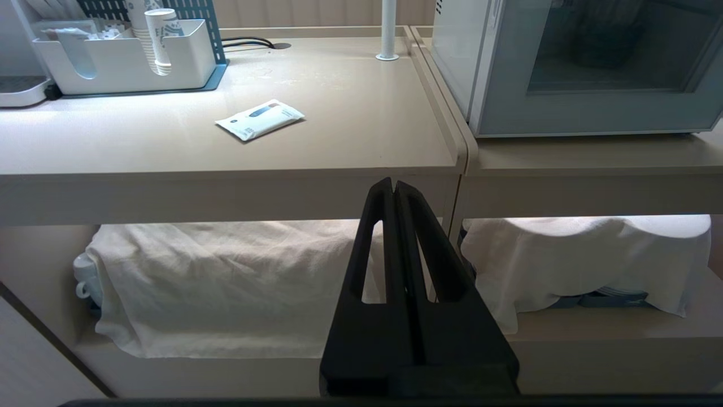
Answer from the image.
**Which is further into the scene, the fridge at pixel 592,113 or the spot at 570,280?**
The spot at 570,280.

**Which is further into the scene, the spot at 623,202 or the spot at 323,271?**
The spot at 323,271.

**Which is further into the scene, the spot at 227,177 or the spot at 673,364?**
The spot at 673,364.

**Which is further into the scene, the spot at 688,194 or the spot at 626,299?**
The spot at 626,299.

